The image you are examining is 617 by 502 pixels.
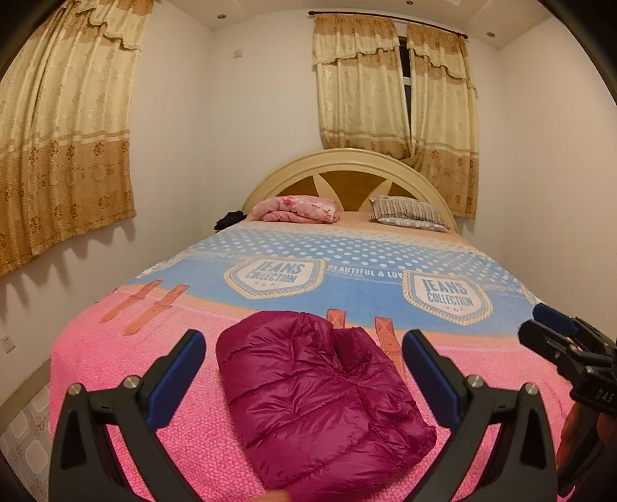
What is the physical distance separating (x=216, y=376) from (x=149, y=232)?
5.386 ft

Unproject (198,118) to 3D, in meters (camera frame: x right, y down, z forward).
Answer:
(-1.014, -1.423, 1.852)

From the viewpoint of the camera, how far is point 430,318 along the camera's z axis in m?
0.54

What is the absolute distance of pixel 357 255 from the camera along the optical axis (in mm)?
965

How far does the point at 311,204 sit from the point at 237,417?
1.38m

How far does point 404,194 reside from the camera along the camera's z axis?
179.0 centimetres

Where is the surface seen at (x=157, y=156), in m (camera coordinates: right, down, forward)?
(-1.140, -0.840, 1.486)

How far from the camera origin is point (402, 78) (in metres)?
1.44

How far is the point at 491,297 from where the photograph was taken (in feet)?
2.06

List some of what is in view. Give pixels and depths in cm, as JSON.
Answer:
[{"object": "magenta puffer jacket", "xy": [320, 390], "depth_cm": 25.4}, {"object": "folded pink quilt", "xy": [297, 209], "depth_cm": 148.1}, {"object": "headboard", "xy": [347, 170], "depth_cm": 182.6}, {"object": "striped pillow", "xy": [409, 212], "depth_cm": 158.0}]

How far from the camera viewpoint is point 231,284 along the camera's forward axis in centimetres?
69.6

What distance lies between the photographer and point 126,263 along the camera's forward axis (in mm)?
1349

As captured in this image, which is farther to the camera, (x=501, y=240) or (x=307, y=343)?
(x=501, y=240)

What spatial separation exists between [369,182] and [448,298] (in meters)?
1.42

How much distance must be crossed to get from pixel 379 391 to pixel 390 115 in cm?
203.8

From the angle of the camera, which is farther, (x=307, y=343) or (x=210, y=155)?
(x=210, y=155)

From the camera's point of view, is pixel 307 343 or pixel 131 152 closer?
pixel 307 343

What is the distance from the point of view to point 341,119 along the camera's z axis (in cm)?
173.3
